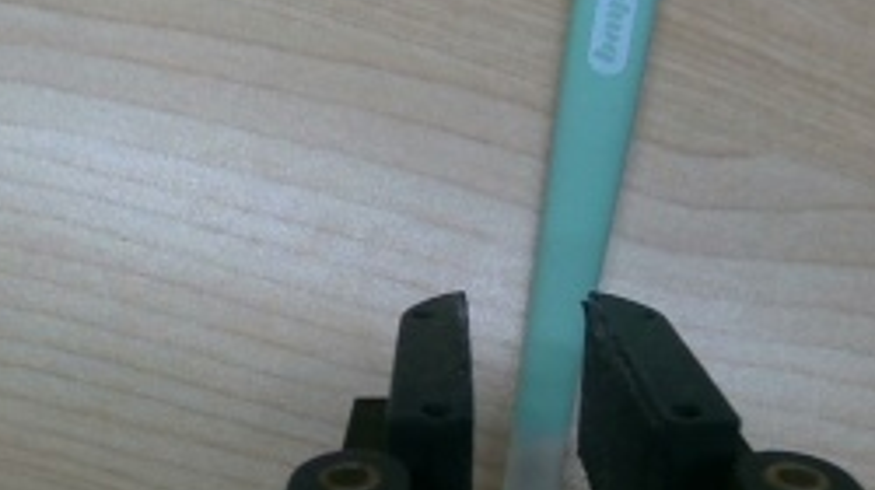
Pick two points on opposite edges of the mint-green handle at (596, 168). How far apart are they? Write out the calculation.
Physical size ≈ 1.3 cm
Edges: (552, 161), (621, 172)
Size in pixels = √((621 − 552)² + (172 − 161)²) = 70 px
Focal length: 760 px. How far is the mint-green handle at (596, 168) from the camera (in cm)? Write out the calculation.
Distance = focal length × physical size ÷ size in pixels = 760 × 1.3 ÷ 70 = 14.1 cm
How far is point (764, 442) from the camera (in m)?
0.136
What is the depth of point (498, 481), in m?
0.133
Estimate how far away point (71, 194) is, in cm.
13.7
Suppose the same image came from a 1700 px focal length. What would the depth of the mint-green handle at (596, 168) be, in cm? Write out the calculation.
Distance = focal length × physical size ÷ size in pixels = 1700 × 1.3 ÷ 70 = 31.6 cm
